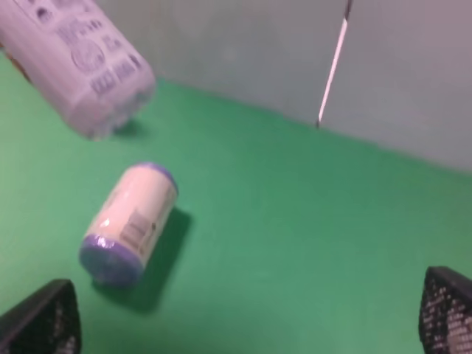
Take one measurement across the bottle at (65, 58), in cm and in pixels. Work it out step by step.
Physical size ≈ 4.7 cm
Endpoints: (35, 86), (110, 20)
Size in the image = √((110 - 35)² + (86 - 20)²) = 100 px
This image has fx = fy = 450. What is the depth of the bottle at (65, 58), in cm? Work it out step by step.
Distance = focal length · physical size / size in the image = 450 · 4.7 / 100 = 21.1 cm
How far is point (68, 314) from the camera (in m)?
0.114
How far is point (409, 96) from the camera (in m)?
0.574
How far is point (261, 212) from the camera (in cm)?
52.6
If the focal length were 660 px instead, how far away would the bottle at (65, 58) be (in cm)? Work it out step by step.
Distance = focal length · physical size / size in the image = 660 · 4.7 / 100 = 31.0 cm
